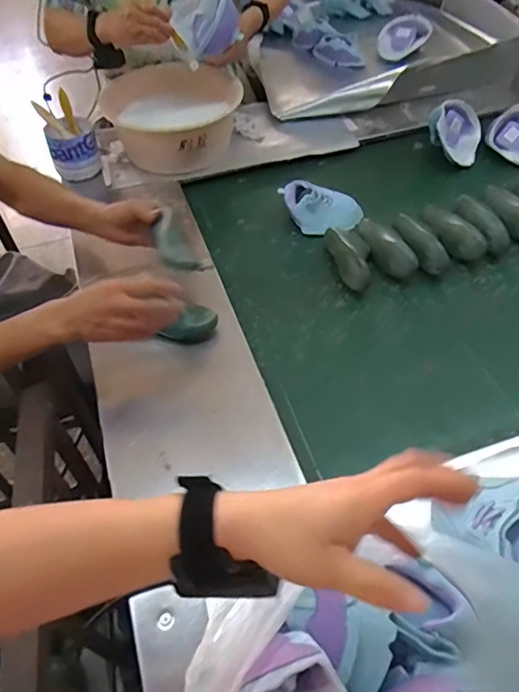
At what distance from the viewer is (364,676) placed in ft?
1.436

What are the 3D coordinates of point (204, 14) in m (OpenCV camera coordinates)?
(-0.111, -0.673, 1.052)

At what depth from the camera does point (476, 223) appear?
101.4 cm

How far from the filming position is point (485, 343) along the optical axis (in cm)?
88.8

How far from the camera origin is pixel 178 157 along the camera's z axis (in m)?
1.139

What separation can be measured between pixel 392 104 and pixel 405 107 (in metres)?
0.034

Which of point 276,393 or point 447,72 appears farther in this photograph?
point 447,72

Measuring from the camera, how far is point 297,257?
1.019 m

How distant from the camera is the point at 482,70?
4.298ft

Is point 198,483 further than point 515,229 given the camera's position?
No

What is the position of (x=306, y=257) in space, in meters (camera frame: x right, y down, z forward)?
(0.092, -0.173, 1.014)

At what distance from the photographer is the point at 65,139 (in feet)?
3.471

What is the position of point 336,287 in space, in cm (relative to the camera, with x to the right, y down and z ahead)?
(14.2, -10.7, 95.5)

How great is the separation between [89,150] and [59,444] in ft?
2.331

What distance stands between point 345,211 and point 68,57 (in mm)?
798

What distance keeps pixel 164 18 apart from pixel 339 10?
94.9cm

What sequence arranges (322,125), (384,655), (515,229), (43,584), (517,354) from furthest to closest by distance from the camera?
(322,125) > (515,229) > (517,354) > (384,655) > (43,584)

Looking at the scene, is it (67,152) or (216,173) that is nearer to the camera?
(67,152)

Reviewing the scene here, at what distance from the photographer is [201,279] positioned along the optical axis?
3.102 feet

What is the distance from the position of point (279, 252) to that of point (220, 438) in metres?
0.432

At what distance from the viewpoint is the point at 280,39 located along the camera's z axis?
157.7cm

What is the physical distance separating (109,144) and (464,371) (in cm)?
92.4

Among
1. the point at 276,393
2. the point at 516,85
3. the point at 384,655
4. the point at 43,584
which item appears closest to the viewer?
the point at 43,584
